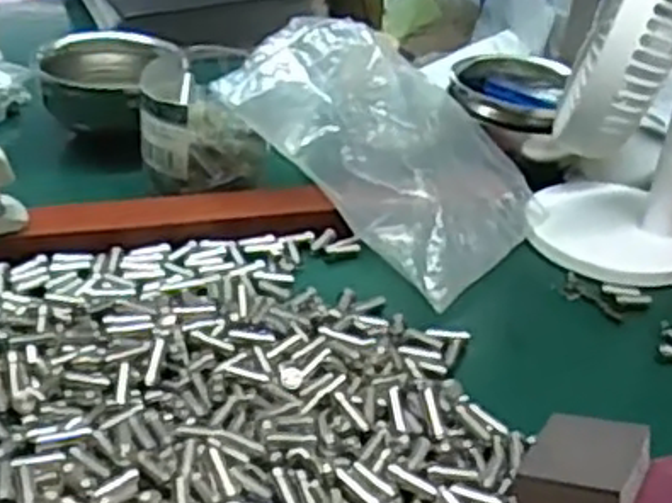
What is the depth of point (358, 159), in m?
0.657
